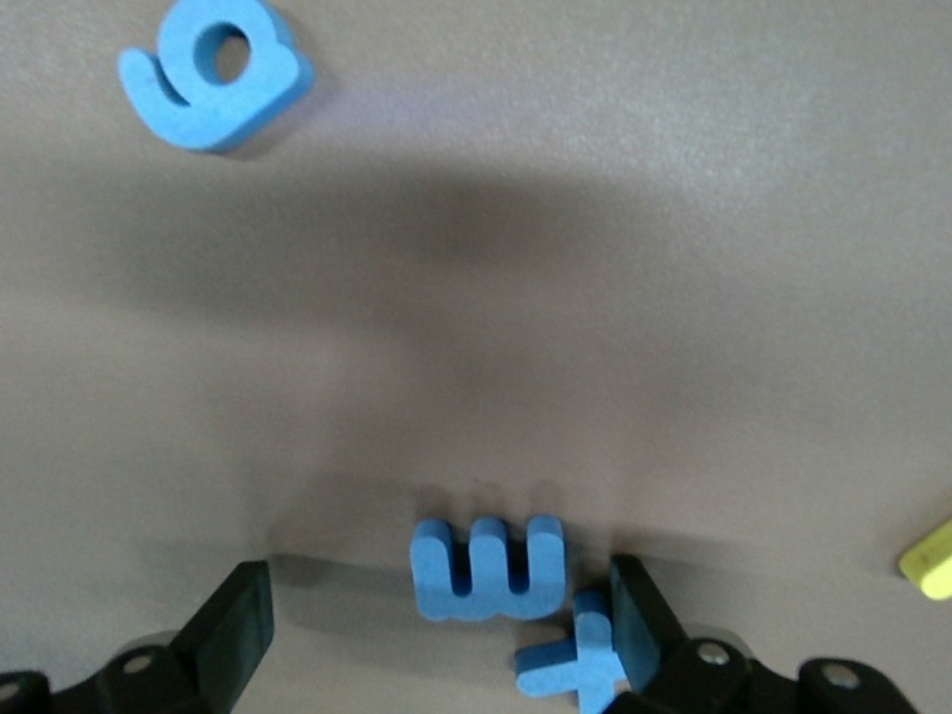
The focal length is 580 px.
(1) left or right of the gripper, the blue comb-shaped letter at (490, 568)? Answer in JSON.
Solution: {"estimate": "right"}
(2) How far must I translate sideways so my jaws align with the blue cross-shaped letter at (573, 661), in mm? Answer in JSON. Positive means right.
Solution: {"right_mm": 34}
